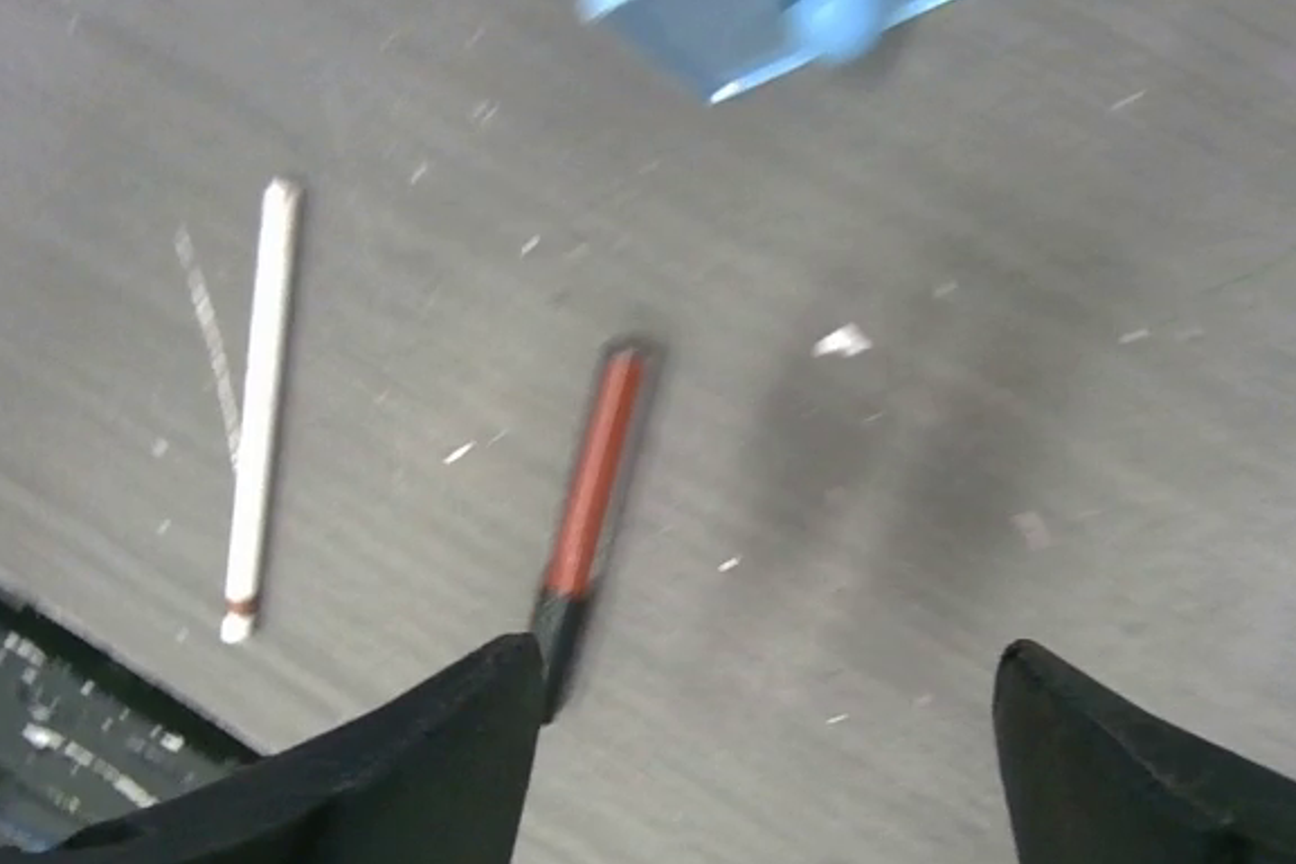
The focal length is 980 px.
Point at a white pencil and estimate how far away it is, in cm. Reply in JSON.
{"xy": [284, 194], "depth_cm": 25.0}
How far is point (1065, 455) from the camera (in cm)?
23.1
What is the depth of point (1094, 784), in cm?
10.2
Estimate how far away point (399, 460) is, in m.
0.263
